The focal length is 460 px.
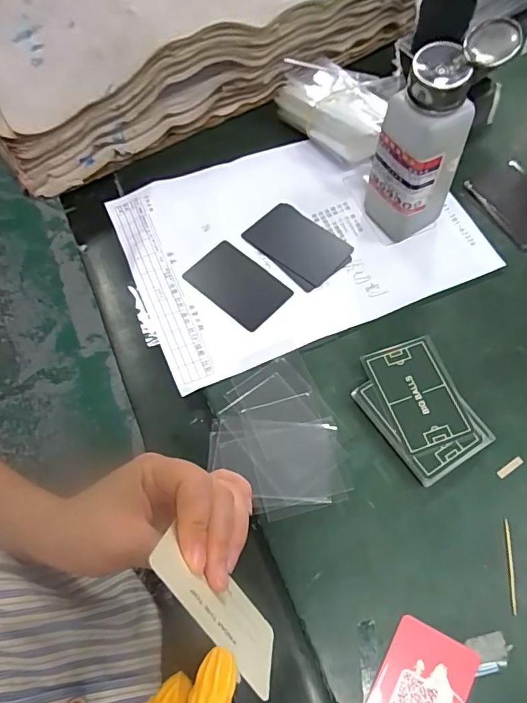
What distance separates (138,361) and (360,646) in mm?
271

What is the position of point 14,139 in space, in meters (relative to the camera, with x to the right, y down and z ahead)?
(-0.199, -0.164, 0.418)

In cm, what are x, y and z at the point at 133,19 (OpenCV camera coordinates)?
(-10.6, -26.8, 44.1)

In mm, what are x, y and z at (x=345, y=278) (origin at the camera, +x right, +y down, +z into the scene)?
(71, -59, 404)

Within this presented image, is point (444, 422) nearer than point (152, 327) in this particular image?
Yes

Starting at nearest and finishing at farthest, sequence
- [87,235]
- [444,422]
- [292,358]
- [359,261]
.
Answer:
[444,422]
[292,358]
[359,261]
[87,235]

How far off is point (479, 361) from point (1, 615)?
36.0cm

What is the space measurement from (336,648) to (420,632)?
55 mm

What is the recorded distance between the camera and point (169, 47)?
1.389 feet

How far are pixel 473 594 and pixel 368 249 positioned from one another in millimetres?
291

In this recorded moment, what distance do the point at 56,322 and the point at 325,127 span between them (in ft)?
3.59

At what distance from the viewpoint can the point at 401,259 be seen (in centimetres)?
41.4

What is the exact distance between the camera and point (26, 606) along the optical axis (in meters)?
0.25

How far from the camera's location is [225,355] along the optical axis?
0.37m

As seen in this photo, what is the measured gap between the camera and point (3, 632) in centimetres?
23.6

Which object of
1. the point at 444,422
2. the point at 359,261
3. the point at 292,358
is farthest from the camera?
the point at 359,261

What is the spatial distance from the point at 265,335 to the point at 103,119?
236 millimetres

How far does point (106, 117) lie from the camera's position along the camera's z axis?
1.440 feet

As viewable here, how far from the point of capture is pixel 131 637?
1.039ft

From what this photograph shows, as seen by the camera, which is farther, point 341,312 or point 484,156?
point 484,156

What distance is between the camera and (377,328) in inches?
14.72

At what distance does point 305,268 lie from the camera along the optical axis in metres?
0.41

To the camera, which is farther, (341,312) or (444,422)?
(341,312)
